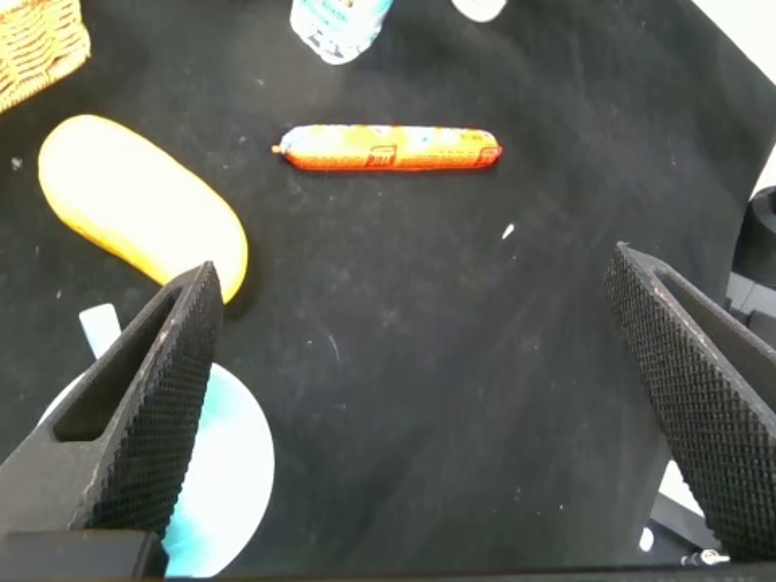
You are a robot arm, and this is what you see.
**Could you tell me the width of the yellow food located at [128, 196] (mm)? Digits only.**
57

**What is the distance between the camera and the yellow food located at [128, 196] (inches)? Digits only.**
10.0

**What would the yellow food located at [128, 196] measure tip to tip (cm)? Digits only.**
11.1

